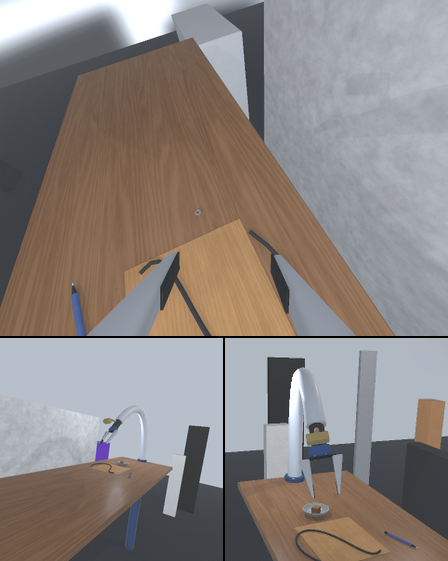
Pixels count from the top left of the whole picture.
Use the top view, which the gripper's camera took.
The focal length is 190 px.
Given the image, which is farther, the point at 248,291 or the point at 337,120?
the point at 337,120

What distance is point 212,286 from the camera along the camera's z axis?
0.896 feet

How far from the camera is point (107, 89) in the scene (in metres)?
0.701

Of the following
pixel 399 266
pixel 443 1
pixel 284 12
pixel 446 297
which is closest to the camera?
pixel 443 1

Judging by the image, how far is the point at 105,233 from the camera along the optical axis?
355mm

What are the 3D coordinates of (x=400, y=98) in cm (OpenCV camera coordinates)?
(42.3, -16.7, 45.7)

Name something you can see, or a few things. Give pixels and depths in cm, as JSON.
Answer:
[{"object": "pen", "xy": [77, 312], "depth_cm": 27.8}]

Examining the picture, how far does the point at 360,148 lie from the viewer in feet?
2.070

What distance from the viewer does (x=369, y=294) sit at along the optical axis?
89.7 centimetres

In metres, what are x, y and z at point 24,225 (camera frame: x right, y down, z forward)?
(-1.638, 0.475, 1.566)

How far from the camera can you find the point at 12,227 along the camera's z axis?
1579 mm

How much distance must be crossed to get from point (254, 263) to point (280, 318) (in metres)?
0.069

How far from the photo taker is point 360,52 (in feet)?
1.677

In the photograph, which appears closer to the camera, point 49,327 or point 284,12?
point 49,327

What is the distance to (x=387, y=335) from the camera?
0.217 m

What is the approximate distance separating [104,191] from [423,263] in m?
0.890

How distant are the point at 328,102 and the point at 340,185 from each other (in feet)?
1.147

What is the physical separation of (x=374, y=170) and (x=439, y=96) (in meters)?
0.272
